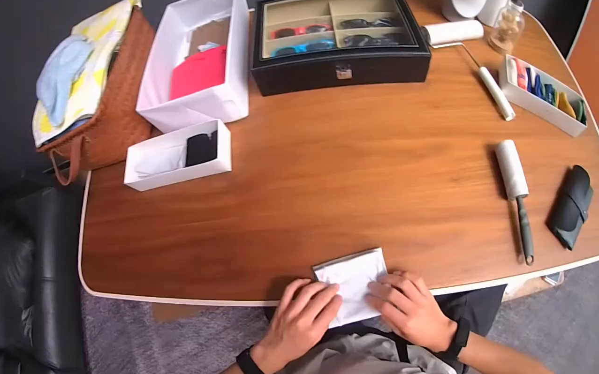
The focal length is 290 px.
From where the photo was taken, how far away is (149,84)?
53.1 centimetres

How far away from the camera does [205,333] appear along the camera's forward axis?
1.075m

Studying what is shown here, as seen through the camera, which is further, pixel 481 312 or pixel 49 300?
pixel 49 300

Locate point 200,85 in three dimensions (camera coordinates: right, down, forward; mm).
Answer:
(-207, -222, 564)

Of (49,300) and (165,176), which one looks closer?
(165,176)

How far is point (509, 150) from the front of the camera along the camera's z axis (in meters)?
0.410

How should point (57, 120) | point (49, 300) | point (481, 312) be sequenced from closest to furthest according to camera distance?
point (57, 120)
point (481, 312)
point (49, 300)

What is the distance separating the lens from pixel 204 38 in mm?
667

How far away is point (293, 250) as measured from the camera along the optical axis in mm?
467

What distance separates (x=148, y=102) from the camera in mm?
519

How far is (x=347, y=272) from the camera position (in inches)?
16.81

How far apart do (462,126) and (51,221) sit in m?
1.659

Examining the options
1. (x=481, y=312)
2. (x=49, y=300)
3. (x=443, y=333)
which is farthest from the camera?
(x=49, y=300)

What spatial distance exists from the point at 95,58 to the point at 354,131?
1.773 feet

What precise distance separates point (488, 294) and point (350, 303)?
0.378 m

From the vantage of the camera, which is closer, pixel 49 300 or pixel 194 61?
pixel 194 61

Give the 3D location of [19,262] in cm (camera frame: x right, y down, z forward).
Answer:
(-137.6, 31.6, 87.0)

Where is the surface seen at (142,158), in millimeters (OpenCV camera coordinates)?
(-318, -66, 524)

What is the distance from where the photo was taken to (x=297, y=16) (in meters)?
0.615

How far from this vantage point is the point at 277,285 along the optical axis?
1.485 ft

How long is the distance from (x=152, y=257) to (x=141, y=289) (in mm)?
72

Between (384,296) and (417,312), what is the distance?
56 millimetres

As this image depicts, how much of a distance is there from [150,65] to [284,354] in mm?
624
